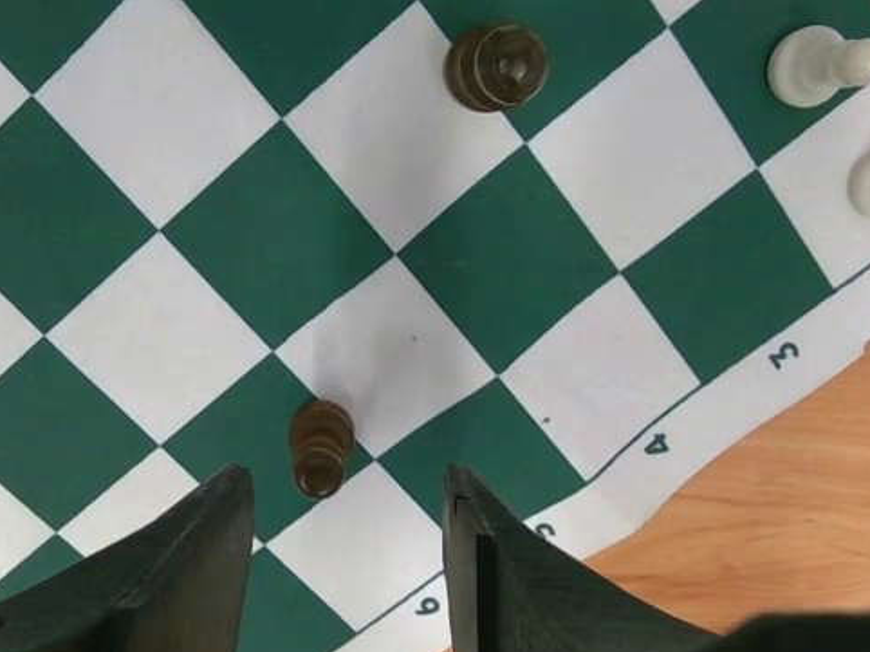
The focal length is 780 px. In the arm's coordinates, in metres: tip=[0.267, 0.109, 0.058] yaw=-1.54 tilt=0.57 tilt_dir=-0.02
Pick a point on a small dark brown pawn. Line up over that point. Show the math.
Small dark brown pawn: pixel (323, 423)
Going straight down, the gripper lands at: (347, 428)
Offset right in the picture ≈ -0.006 m
Offset up in the picture ≈ 0.001 m
Picture right, in the arm's axes = (cos(yaw), sin(yaw)) = (cos(-1.54), sin(-1.54)) = (0.031, -1.000)
Picture up, in the arm's axes = (-sin(yaw), cos(yaw)) = (1.000, 0.031)
Move = offset right × picture right + offset up × picture up = -0.006 × (0.031, -1.000) + 0.001 × (1.000, 0.031) = (0.001, 0.006) m
Target = tip + move = (0.267, 0.109) + (0.001, 0.006) = (0.268, 0.115) m
Length of the move = √(0.001² + 0.006²) = 0.006 m
Lined up to begin with (within 0.02 m)? 0.006 < 0.02, so yes
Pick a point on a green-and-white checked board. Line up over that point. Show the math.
Green-and-white checked board: pixel (62, 206)
Going straight down, the gripper lands at: (347, 428)
Offset right in the picture ≈ -0.063 m
Offset up in the picture ≈ 0.049 m
Picture right, in the arm's axes = (cos(yaw), sin(yaw)) = (cos(-1.54), sin(-1.54)) = (0.031, -1.000)
Picture up, in the arm's axes = (-sin(yaw), cos(yaw)) = (1.000, 0.031)
Move = offset right × picture right + offset up × picture up = -0.063 × (0.031, -1.000) + 0.049 × (1.000, 0.031) = (0.047, 0.065) m
Target = tip + move = (0.267, 0.109) + (0.047, 0.065) = (0.314, 0.174) m
Length of the move = √(0.047² + 0.065²) = 0.080 m
Lined up to begin with (within 0.02 m)? 0.080 ≥ 0.02, so no
